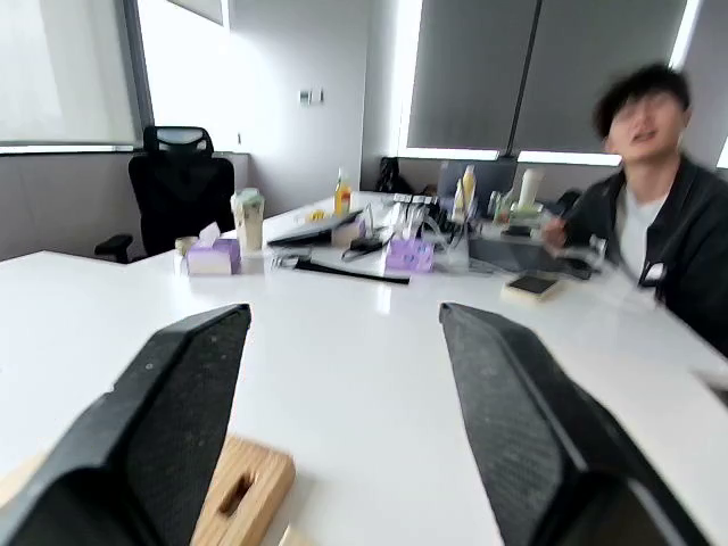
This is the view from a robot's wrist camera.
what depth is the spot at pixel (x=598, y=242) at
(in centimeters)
98.7 cm

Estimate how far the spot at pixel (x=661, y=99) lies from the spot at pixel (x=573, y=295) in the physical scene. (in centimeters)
48.5 cm

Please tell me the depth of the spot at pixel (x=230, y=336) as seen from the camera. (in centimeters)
8.9 cm

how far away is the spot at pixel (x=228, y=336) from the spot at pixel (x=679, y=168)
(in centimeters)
109.7 cm

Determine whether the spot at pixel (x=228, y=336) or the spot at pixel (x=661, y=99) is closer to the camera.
the spot at pixel (x=228, y=336)

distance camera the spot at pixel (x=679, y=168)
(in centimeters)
79.7 cm

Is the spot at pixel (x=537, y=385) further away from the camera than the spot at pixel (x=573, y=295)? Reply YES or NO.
NO

